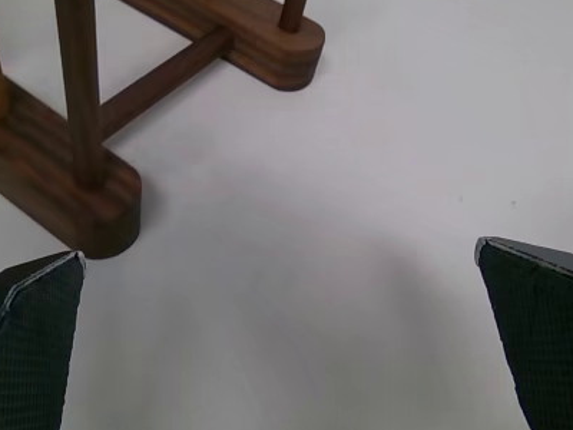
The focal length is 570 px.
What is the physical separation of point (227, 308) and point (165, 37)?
0.429ft

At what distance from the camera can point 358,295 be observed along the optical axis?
6.67 inches

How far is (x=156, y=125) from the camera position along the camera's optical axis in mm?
204

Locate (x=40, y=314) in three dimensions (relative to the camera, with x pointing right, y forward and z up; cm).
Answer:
(-3.6, 7.8, -1.4)

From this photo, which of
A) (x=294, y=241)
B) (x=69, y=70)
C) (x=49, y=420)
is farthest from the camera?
(x=294, y=241)

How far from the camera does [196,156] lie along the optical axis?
0.645ft

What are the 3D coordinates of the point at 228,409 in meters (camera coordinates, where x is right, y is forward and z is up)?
(-0.015, 0.141, -0.049)

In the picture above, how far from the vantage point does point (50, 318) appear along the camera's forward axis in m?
0.082

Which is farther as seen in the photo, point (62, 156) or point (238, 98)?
point (238, 98)

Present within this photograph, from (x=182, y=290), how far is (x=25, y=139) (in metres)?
0.064

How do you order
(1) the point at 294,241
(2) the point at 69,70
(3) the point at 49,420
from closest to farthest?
(3) the point at 49,420 → (2) the point at 69,70 → (1) the point at 294,241

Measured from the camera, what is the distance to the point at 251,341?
0.154 meters

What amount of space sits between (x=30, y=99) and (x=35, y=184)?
0.108 ft

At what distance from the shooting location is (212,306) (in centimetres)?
16.0

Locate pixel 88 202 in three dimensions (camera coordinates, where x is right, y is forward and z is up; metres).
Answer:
(-0.054, 0.150, 0.003)

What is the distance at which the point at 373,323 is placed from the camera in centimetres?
16.3

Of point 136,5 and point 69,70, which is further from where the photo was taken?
point 136,5

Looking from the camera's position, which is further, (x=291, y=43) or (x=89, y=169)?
(x=291, y=43)

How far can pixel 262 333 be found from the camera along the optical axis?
157 millimetres

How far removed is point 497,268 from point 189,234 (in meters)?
0.098

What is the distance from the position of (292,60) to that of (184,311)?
4.30 inches

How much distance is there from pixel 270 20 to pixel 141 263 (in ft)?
0.373

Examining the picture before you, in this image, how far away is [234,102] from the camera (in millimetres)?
222
